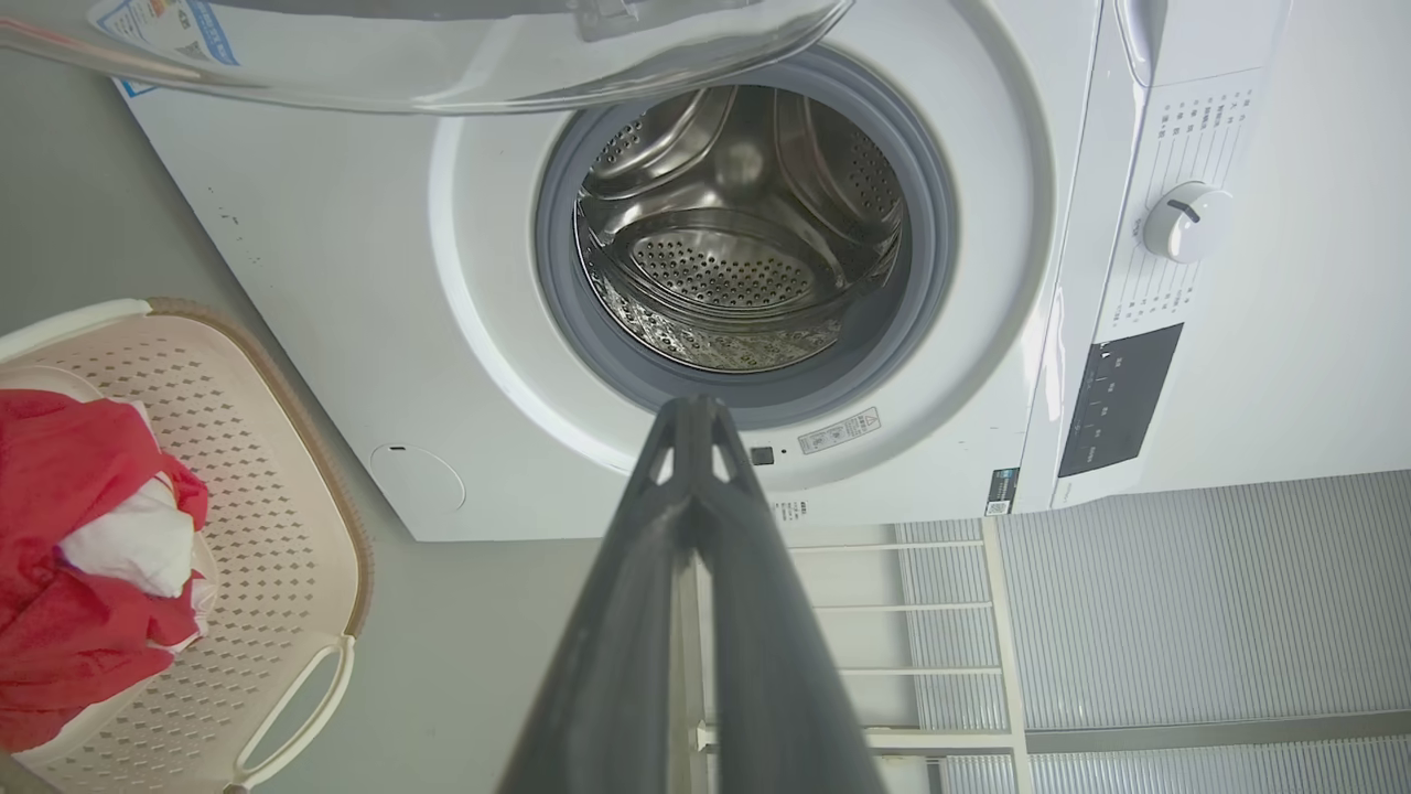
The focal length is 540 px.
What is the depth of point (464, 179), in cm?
43.0
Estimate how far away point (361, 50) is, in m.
0.367
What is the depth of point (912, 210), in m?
0.415
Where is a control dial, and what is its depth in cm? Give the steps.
Pixel: (1187, 222)
Edges: (1173, 260), (1202, 182)
Span in the image = sqrt((1202 - 1173)^2 + (260 - 182)^2) = 83 px
Actual span ≈ 5.6 cm
Depth = focal length * actual span / span in the image = 540 * 5.6 / 83 = 36.4 cm
